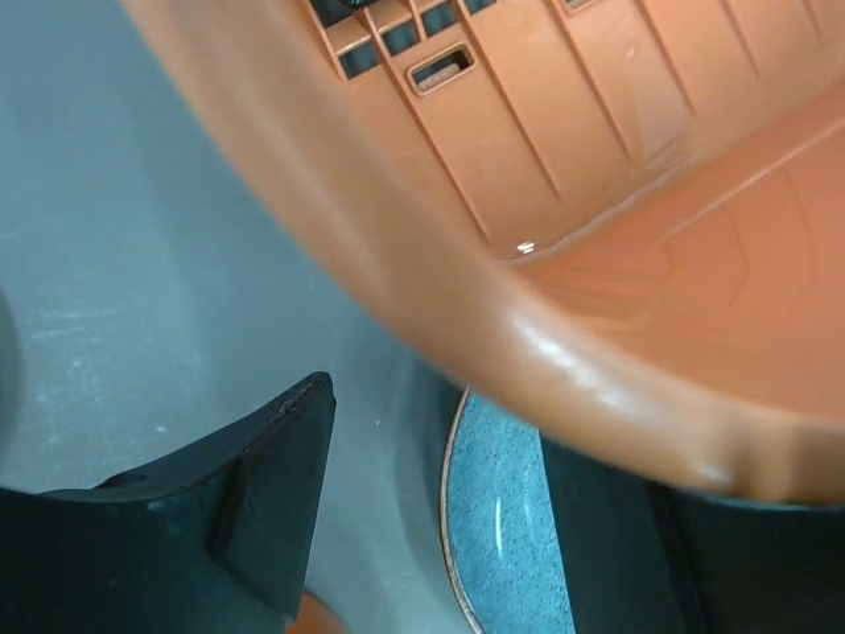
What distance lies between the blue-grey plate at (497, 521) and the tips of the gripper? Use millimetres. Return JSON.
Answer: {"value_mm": 86}
